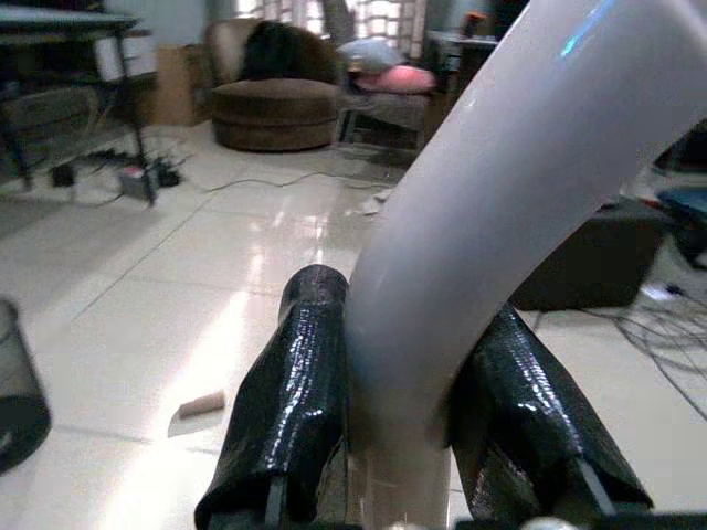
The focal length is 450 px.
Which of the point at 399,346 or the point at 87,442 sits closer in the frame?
the point at 399,346

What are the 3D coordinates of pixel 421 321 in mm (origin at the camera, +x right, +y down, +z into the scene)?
(10, 9, 63)

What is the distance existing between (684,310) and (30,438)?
1.583 metres

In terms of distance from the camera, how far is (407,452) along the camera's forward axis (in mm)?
75

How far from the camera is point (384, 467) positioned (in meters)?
0.078

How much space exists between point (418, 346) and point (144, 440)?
0.907 metres

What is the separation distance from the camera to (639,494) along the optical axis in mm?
80

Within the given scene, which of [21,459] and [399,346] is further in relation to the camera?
[21,459]

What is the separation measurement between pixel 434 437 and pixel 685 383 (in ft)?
4.013

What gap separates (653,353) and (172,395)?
44.08 inches

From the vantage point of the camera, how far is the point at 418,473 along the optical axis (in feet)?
0.260

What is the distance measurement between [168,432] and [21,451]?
0.236 m

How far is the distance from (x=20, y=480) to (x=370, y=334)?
956 millimetres

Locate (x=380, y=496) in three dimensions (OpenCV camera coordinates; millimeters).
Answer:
(5, 43, 82)

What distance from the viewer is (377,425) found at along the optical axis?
0.240 ft

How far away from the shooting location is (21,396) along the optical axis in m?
0.779

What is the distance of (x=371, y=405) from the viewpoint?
0.072 meters

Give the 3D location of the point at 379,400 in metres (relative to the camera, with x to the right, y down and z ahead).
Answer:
(0.004, 0.022, 0.071)

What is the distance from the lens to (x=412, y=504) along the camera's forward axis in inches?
3.28

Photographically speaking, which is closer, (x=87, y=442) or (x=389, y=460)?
(x=389, y=460)

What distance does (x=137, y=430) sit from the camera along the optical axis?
0.836 m
